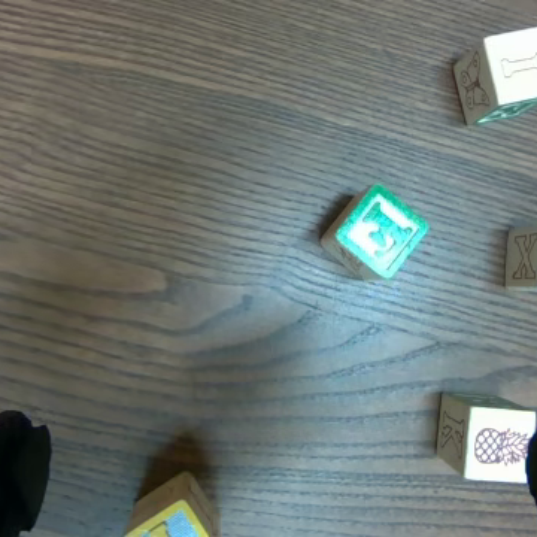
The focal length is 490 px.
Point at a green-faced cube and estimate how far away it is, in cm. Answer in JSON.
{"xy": [370, 239], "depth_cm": 20.2}
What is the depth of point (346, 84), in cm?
23.5
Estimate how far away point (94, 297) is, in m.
0.219
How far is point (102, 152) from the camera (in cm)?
22.2
